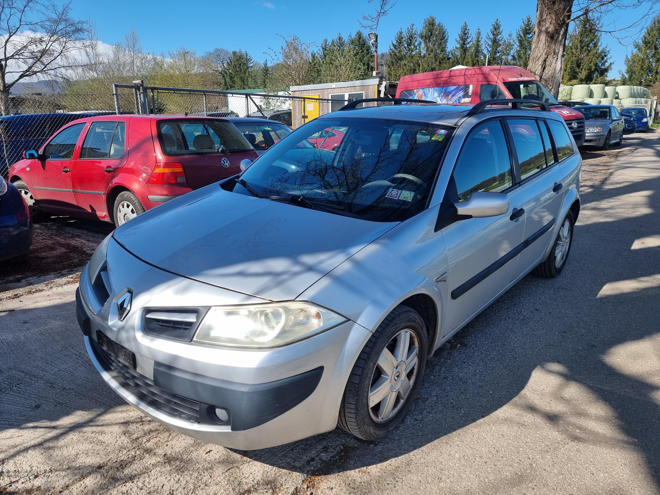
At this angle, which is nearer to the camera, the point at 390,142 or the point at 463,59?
the point at 390,142

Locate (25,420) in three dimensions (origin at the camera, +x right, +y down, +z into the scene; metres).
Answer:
(-1.63, 0.92, 2.54)

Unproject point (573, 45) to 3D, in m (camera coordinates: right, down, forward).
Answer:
(20.28, -16.83, 39.62)

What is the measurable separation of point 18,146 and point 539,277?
10.1 m

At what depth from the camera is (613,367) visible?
3225 mm

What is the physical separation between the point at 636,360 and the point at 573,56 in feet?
164

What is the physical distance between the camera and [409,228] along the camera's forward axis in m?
2.53

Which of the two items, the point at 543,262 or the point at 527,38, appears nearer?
the point at 543,262

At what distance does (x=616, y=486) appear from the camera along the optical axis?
86.7 inches

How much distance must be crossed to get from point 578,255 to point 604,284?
96 centimetres

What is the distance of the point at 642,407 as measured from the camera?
2.78 m

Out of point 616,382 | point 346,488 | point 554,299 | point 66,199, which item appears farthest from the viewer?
point 66,199

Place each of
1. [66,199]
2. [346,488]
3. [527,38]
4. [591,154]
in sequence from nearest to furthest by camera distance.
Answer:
[346,488]
[66,199]
[591,154]
[527,38]

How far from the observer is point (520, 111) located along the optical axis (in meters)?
3.99

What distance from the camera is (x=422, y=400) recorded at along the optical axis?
9.29ft

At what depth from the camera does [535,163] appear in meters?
3.96

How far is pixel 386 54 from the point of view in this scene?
204 feet

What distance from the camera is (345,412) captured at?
7.24 feet

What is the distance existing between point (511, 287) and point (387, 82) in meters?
15.9

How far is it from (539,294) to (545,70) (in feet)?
45.3

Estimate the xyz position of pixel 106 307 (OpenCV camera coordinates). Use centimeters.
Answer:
(-106, 29, 227)

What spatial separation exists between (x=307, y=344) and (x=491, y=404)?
1431mm

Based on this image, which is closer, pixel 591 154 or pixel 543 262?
pixel 543 262
